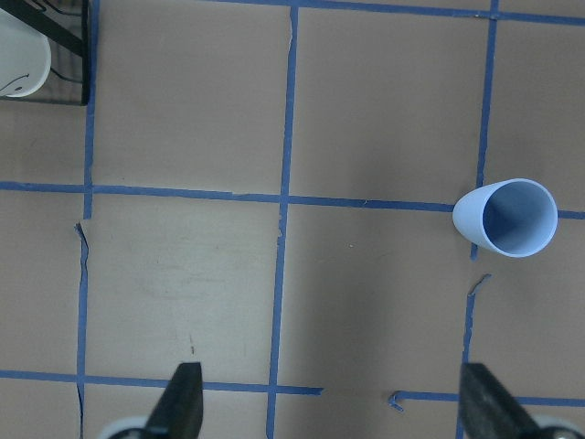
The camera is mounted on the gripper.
Camera distance of the spot at pixel <379, 265>?
0.53 m
depth of the spot at pixel <249, 278>
0.53 m
Measure how far the spot at pixel <116, 90> and the spot at pixel <379, 265> are from each other.
0.39 m
If you stretched a string from the spot at pixel <249, 278> straight to the spot at pixel <528, 322>, how long would it be?
0.36 m
Tell me if the spot at pixel <189, 166> is nearer to the camera than 0.34 m. True or false?
false
Depth estimate for the spot at pixel <216, 176>, please.
0.52 m
